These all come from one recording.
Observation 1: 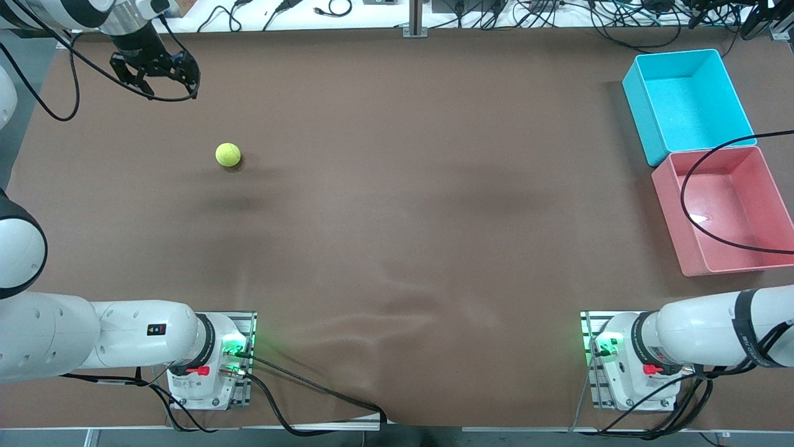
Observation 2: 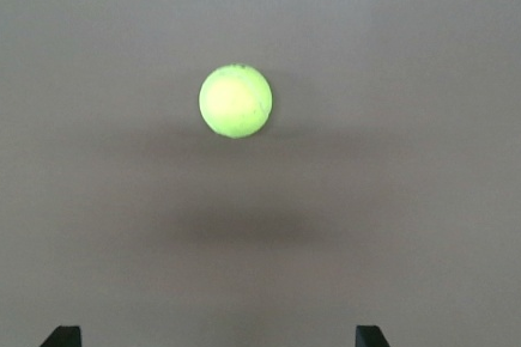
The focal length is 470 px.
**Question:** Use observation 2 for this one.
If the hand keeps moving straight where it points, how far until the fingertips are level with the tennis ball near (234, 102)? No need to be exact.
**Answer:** About 10 inches.

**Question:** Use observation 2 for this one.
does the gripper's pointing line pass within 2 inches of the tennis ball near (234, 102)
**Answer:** No.

